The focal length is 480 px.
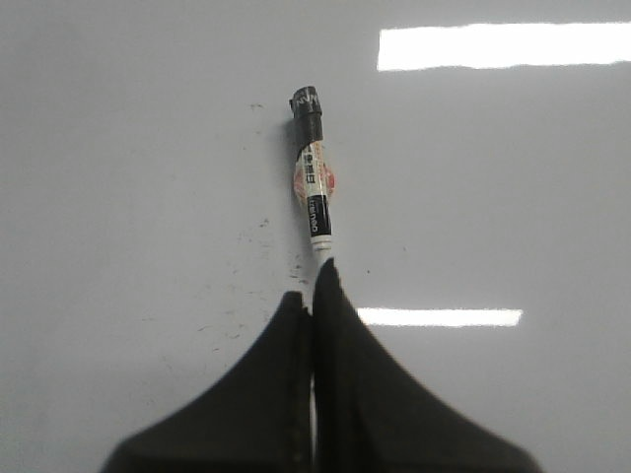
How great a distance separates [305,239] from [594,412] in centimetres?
22.2

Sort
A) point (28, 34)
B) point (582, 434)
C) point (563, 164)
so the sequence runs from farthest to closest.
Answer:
point (28, 34) > point (563, 164) > point (582, 434)

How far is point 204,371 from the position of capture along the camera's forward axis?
1.067ft

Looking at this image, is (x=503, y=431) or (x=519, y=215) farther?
(x=519, y=215)

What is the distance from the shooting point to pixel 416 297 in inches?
13.30

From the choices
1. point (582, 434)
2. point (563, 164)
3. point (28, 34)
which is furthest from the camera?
point (28, 34)

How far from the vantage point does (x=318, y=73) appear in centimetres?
38.0

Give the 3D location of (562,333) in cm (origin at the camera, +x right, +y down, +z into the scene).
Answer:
(16.7, 8.1, 33.1)

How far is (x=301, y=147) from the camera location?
34.0 cm

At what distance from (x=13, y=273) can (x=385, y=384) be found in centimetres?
34.7

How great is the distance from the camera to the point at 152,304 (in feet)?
1.104

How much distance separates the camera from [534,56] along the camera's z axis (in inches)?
15.01

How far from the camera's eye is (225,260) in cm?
34.4

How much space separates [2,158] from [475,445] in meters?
0.402

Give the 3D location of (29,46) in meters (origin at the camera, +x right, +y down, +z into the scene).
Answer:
(-0.227, -0.133, 0.385)

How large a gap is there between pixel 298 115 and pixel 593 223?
225mm

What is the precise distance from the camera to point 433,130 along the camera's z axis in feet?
1.207

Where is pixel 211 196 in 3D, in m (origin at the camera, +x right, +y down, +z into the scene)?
(-0.077, -0.013, 0.356)

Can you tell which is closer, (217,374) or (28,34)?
(217,374)

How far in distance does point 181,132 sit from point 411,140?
174mm

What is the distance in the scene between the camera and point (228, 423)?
6.4 cm

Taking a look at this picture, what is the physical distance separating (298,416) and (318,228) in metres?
0.254

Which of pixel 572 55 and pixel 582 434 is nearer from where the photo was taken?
pixel 582 434
